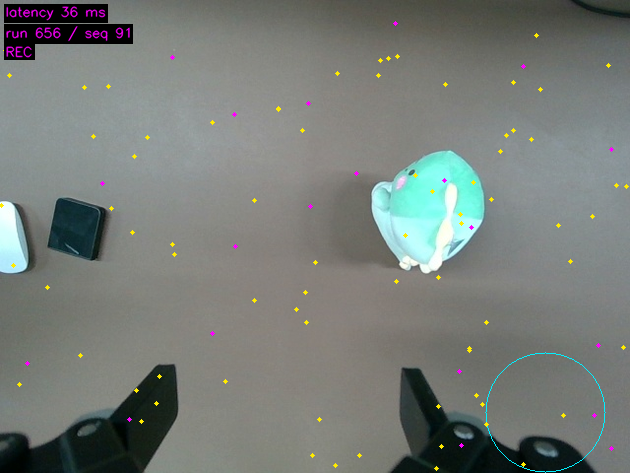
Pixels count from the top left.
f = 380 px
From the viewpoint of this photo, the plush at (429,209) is 40 cm away.
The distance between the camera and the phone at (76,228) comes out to 58 cm.
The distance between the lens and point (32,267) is 61 cm.
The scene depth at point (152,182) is 59 cm.
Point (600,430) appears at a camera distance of 60 cm.
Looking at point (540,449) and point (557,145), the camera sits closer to point (540,449).
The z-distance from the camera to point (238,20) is 56 cm.
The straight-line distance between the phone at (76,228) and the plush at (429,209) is 52 cm.
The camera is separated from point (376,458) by 62 cm.
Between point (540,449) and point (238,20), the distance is 62 cm.
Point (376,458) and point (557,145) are 56 cm apart.
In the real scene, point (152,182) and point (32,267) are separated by 24 cm, point to point.
